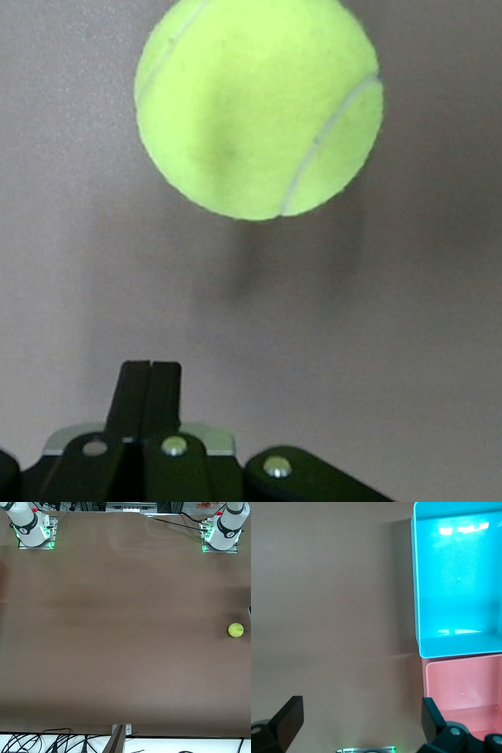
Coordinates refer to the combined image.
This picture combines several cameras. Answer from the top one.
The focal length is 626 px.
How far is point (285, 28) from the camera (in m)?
0.152
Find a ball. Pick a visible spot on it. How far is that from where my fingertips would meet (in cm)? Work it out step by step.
Where the fingertips would meet: pixel (149, 397), depth ≈ 16.4 cm
Ball: pixel (258, 93), depth ≈ 15.1 cm
Forward = object depth - fingertip depth = 15.1 - 16.4 = -1.3 cm
Right of the fingertips ≈ 2.7 cm
Down from the fingertips ≈ -7.8 cm
Straight-line distance = √(forward² + right² + down²) = √((-1.3)² + 2.7² + (-7.8)²) = 8.4 cm
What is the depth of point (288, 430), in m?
0.212
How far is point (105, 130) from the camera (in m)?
0.199
